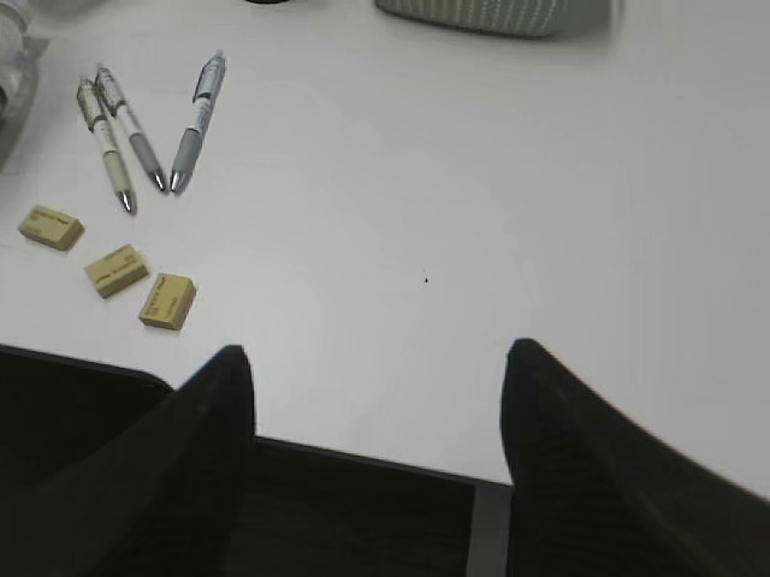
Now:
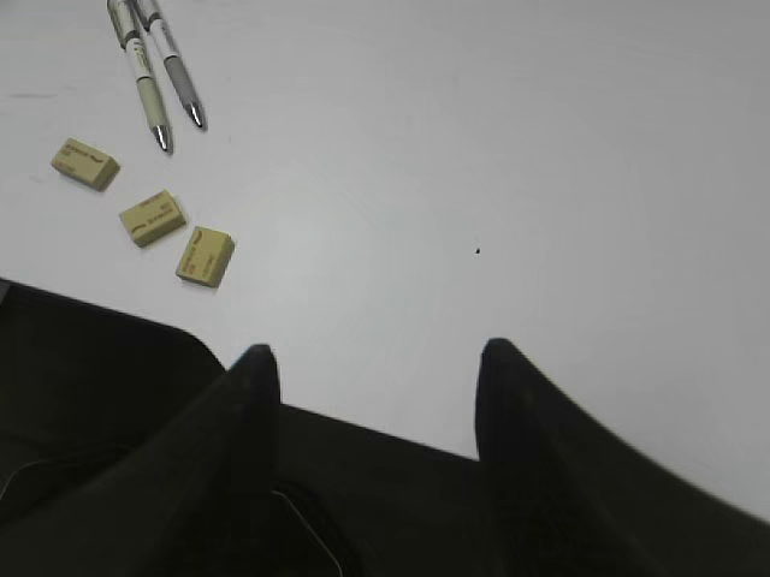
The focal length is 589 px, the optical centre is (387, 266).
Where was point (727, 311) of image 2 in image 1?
[654, 317]
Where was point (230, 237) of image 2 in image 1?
[192, 281]
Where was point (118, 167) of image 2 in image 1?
[83, 229]
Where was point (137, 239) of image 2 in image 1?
[101, 289]
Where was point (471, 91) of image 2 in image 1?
[408, 150]
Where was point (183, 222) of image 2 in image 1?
[146, 273]
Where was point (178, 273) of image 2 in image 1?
[141, 316]
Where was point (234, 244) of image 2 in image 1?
[195, 289]
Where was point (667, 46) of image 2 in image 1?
[570, 108]
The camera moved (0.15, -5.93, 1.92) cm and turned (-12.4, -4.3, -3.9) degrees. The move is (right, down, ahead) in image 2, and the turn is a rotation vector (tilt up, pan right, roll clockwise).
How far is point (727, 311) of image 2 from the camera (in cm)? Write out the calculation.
Same point in image 1: (654, 317)
Lens distortion: small
Corrected for the turn = (654, 317) rotated by (12.4, 4.3, 3.9) degrees = (710, 209)
Disparity in y = 209 - 311 = -102 px
Pixels from centre = 209 - 266 = -57 px
Depth = (focal length * move down - pixels from centre * move ahead) / disparity = (589 * (-5.93) - (-57) * 1.92) / (-102) = (-3492.77 - (-109.44)) / (-102) = -3383.33 / (-102) = 33.2 cm
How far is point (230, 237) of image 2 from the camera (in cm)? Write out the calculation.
Same point in image 1: (192, 281)
Lens distortion: small
Corrected for the turn = (192, 281) rotated by (12.4, 4.3, 3.9) degrees = (240, 141)
Disparity in y = 141 - 237 = -96 px
Pixels from centre = 141 - 266 = -125 px
Depth = (focal length * move down - pixels from centre * move ahead) / disparity = (589 * (-5.93) - (-125) * 1.92) / (-96) = (-3492.77 - (-240)) / (-96) = -3252.77 / (-96) = 33.9 cm
